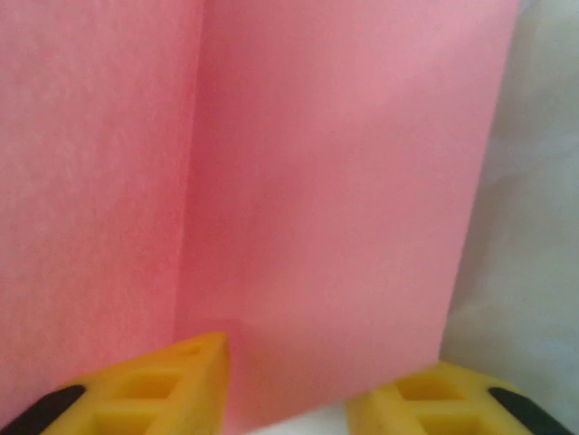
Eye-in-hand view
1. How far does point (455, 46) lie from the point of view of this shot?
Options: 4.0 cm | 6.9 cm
6.9 cm
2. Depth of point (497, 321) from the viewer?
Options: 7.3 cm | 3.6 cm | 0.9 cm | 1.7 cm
7.3 cm
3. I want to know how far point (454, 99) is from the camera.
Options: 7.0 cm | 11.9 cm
7.0 cm
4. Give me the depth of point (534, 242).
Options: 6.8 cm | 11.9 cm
6.8 cm
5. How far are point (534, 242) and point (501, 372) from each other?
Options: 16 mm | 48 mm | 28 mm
28 mm
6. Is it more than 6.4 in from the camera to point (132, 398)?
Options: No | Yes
No
